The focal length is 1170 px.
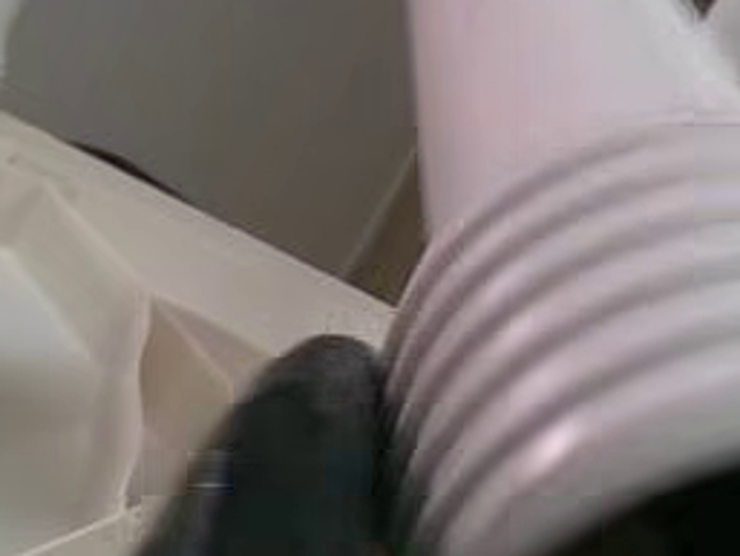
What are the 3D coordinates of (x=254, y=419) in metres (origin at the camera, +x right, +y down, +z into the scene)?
(-0.007, 0.009, 0.073)

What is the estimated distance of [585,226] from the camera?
7.2cm

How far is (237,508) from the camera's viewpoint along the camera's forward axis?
0.214ft

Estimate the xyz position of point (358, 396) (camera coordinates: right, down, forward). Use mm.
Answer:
(-1, 8, 77)

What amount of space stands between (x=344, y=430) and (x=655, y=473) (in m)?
0.020

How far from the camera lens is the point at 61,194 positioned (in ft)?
1.616

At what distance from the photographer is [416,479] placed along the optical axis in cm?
7.4

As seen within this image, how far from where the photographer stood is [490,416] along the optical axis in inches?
2.73

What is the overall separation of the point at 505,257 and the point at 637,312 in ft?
0.039

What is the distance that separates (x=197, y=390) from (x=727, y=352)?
316 mm

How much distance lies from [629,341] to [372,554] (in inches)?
0.73

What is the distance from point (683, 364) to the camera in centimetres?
6.2

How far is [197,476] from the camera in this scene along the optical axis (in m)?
0.070

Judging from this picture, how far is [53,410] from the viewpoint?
0.354 meters

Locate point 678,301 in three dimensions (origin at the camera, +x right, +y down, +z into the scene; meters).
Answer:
(0.017, 0.001, 0.065)

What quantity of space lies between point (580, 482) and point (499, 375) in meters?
0.010

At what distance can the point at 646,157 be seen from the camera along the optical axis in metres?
0.073
